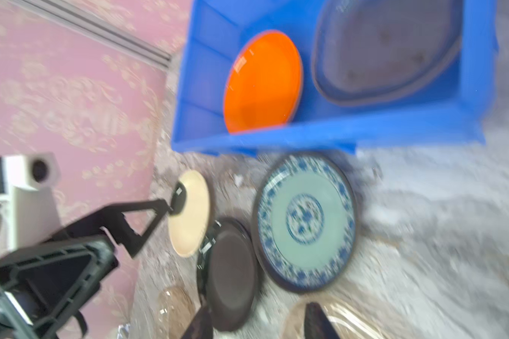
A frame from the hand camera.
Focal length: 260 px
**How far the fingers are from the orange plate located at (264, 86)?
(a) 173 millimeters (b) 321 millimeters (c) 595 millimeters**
b

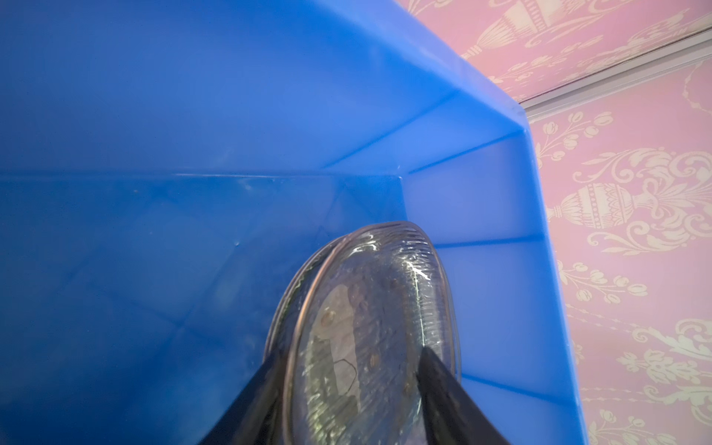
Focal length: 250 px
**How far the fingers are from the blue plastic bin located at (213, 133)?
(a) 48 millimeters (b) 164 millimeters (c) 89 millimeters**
c

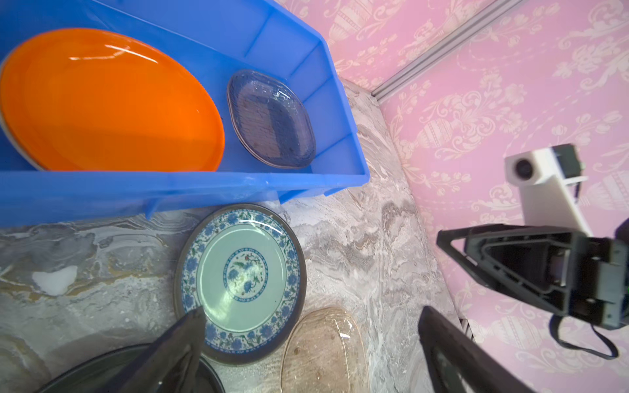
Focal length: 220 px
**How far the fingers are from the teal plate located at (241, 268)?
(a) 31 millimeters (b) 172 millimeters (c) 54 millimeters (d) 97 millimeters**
b

